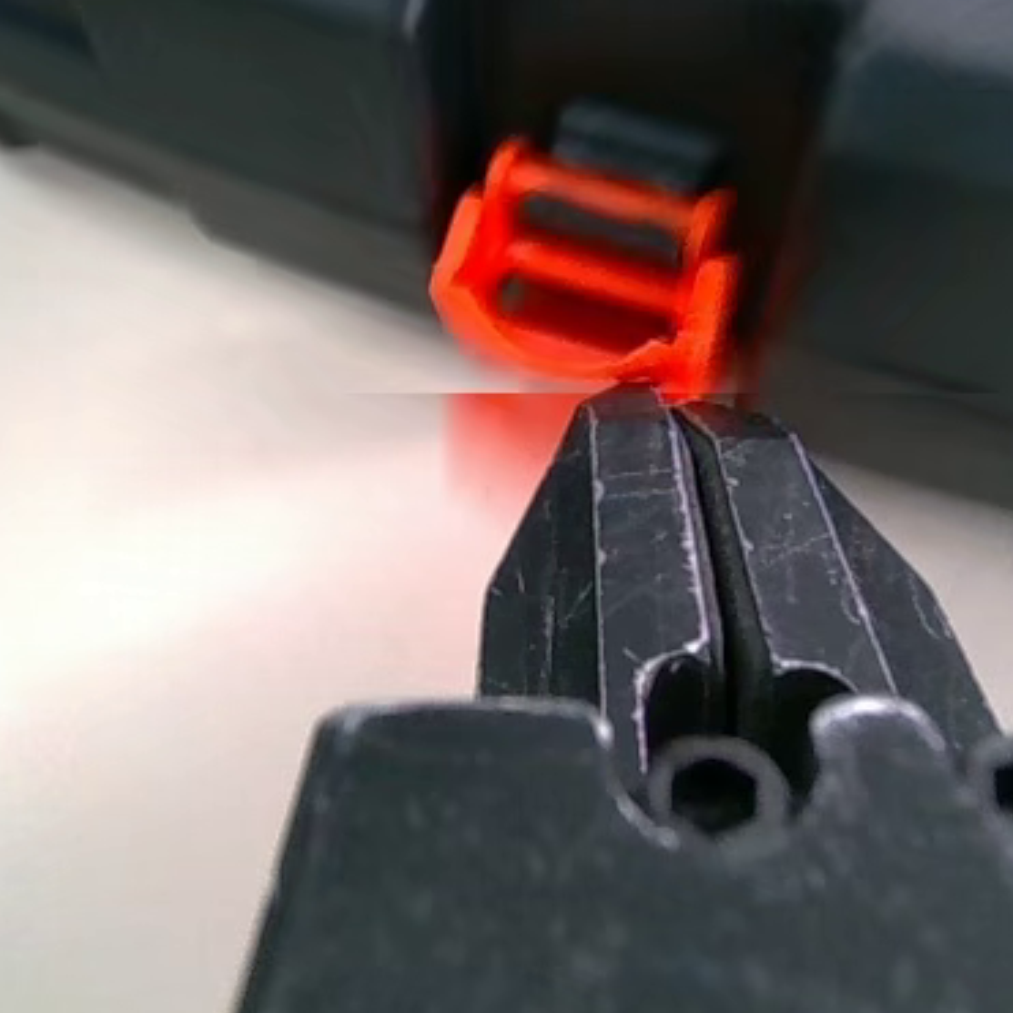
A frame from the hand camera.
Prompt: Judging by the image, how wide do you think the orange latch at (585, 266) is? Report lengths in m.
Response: 0.030 m

